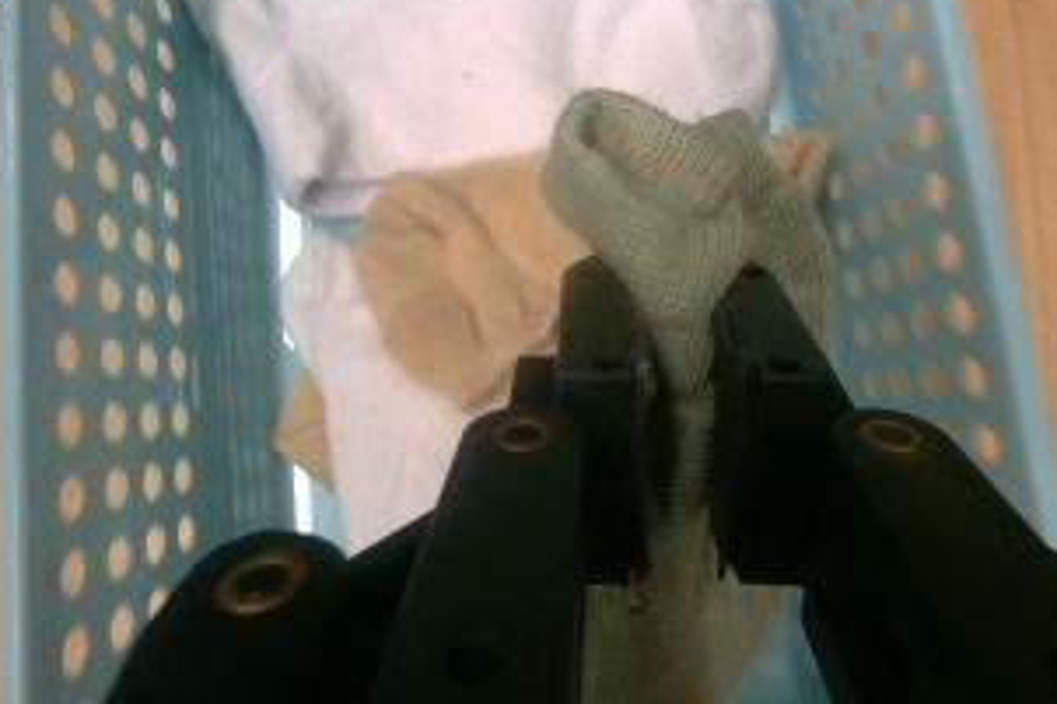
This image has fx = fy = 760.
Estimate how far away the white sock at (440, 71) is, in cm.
23.1
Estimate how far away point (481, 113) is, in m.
0.232
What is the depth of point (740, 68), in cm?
24.4
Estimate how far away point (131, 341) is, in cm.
18.4
